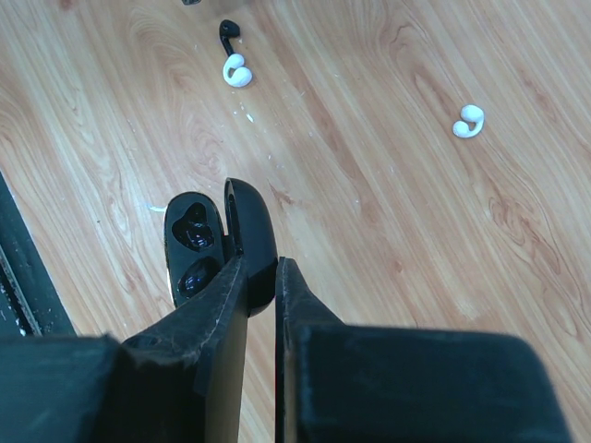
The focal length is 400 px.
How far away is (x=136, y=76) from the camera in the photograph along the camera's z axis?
337 mm

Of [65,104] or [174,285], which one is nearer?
[174,285]

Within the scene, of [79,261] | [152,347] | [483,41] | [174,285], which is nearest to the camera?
[152,347]

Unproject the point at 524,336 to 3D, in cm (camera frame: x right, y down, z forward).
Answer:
(18.8, 9.4, 33.4)

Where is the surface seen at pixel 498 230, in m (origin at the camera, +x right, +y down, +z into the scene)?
(0.169, 0.007, 0.340)

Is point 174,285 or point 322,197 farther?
point 322,197

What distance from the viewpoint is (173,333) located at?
7.7 centimetres

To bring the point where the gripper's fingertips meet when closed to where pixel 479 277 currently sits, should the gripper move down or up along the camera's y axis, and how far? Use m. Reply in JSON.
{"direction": "down", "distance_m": 0.029}

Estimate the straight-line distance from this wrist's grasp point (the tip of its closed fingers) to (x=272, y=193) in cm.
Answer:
19.0

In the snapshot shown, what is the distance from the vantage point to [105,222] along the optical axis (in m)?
0.325

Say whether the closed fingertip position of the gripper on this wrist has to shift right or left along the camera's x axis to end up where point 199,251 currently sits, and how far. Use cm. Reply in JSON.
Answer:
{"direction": "left", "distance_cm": 2.2}

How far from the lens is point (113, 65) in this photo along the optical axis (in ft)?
1.105

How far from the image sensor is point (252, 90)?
0.341 m

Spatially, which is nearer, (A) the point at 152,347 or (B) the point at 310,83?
(A) the point at 152,347

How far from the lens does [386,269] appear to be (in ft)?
1.092

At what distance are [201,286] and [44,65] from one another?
31.1cm

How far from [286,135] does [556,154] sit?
0.759ft

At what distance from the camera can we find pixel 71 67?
1.099 ft

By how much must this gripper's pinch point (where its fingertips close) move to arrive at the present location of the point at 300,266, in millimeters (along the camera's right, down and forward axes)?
(18, 20, 181)

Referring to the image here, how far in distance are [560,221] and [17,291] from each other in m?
0.462

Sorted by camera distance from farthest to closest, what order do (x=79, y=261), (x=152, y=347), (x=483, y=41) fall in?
(x=483, y=41)
(x=79, y=261)
(x=152, y=347)

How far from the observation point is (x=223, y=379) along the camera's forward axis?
0.091 m

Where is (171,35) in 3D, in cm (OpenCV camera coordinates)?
(-11.0, -16.4, 34.2)

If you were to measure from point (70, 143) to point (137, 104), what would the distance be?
0.217ft

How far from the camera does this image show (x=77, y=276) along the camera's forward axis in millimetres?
320

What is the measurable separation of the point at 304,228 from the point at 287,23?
0.597ft

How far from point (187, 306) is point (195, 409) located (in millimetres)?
34
